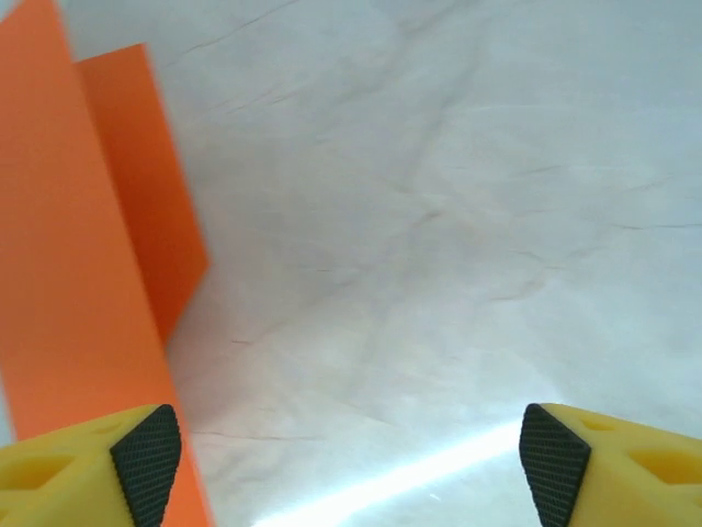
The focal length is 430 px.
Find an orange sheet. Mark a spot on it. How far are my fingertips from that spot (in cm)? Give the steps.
Where the fingertips would meet: pixel (348, 428), depth ≈ 9.3 cm
Orange sheet: pixel (123, 98), depth ≈ 18.3 cm
Ahead = object depth - fingertip depth = 18.3 - 9.3 = 9.0 cm
Right of the fingertips ≈ -9.6 cm
Down from the fingertips ≈ -10.7 cm
Straight-line distance = √(ahead² + right² + down²) = √(9.0² + (-9.6)² + (-10.7)²) = 17.0 cm
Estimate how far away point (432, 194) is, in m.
0.187
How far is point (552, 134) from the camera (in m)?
0.190
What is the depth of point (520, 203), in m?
0.189
